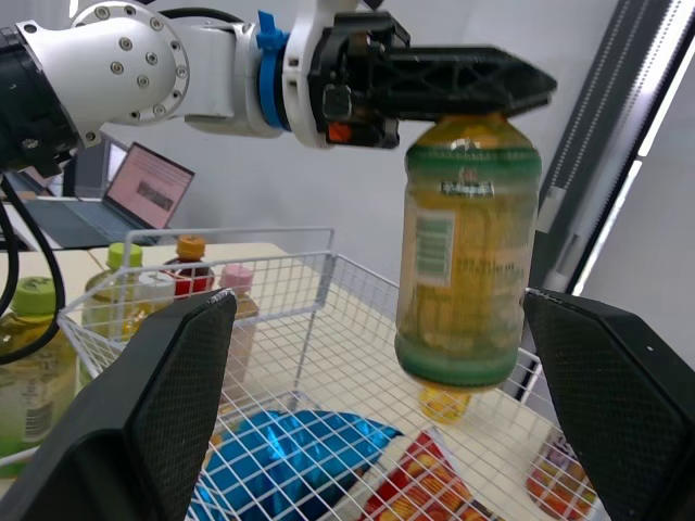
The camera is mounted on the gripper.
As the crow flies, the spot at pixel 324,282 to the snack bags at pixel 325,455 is 14.4 cm.
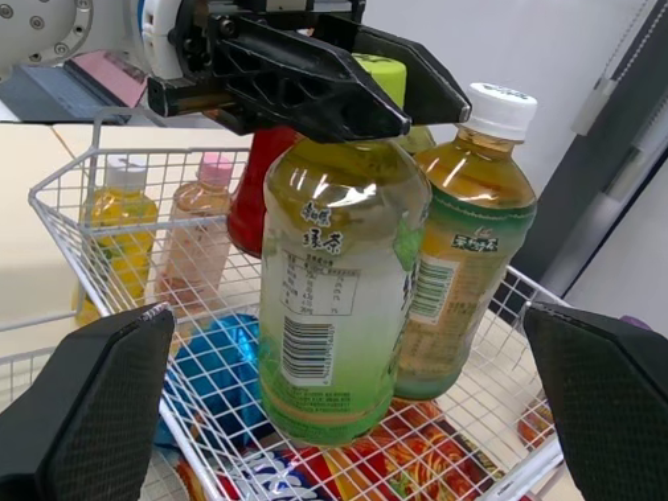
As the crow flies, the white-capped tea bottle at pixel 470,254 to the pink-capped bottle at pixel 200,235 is 25.8 cm.
